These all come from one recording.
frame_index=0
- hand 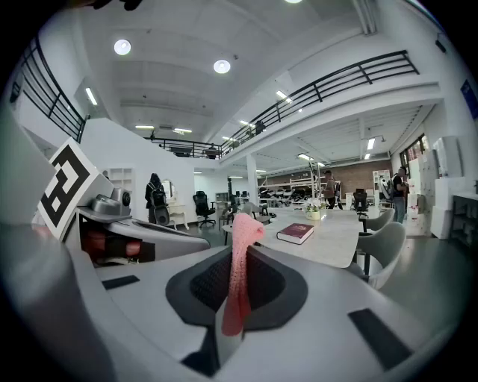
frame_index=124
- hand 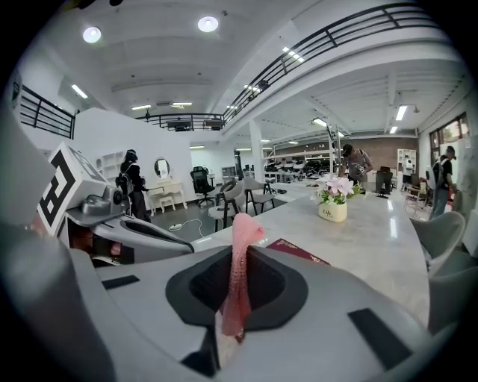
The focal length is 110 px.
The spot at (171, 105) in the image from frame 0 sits 3.8 metres from the camera.
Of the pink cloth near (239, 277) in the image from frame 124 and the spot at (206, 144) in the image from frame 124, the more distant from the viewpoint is the spot at (206, 144) in the image from frame 124.
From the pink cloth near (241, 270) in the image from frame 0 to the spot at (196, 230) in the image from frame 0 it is 3.3 metres.
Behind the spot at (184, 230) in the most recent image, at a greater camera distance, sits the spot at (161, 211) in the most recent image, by 1.0 metres.
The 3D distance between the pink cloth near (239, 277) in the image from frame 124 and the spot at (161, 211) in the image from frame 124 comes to 3.6 metres.
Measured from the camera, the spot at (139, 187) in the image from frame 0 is 2.6 metres away.
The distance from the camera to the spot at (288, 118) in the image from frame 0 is 2.5 metres.
